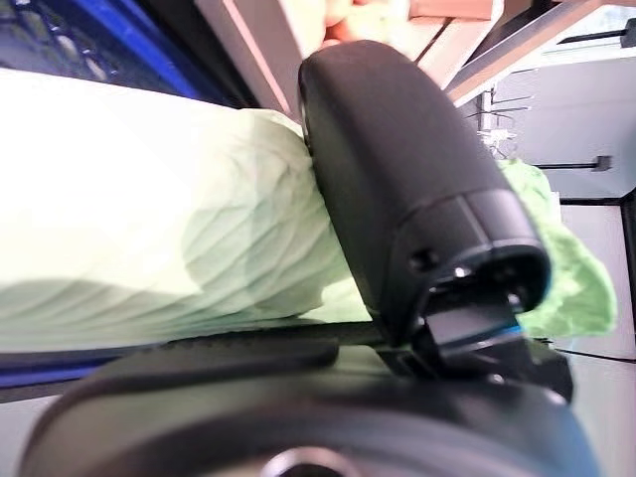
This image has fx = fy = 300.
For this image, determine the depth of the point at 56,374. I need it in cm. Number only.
21.0
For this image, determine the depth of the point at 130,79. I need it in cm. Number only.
29.2
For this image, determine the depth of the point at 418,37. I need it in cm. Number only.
41.2
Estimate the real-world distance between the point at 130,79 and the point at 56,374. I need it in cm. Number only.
26.3
